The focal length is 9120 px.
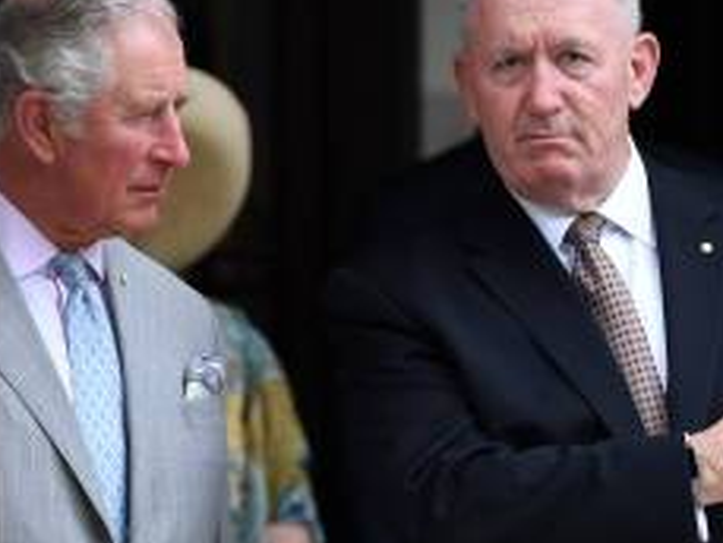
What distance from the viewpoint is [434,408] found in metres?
11.6

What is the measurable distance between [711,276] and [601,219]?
0.53ft

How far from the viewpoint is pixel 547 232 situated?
11.9 metres

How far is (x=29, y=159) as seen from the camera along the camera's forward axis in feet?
38.5

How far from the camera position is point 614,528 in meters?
11.2

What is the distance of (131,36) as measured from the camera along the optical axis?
38.2 ft

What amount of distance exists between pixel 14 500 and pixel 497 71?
84cm

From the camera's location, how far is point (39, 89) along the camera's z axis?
1168 cm

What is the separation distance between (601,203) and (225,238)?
7.45 m

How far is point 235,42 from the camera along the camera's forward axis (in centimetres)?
1993

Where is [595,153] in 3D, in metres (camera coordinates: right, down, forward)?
(0.30, -0.15, 11.70)

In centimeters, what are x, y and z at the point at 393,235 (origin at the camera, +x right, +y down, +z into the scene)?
(4, -5, 1204)

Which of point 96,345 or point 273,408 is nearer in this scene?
point 96,345

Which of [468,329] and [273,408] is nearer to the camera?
[468,329]

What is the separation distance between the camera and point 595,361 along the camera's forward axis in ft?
38.2

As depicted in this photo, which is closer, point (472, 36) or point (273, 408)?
point (472, 36)

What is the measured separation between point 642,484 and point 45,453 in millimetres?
788

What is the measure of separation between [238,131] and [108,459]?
3.97 metres

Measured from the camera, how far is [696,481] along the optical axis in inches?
442

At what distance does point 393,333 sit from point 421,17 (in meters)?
10.7

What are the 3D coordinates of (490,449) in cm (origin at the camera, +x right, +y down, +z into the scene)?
(16, 22, 1141)
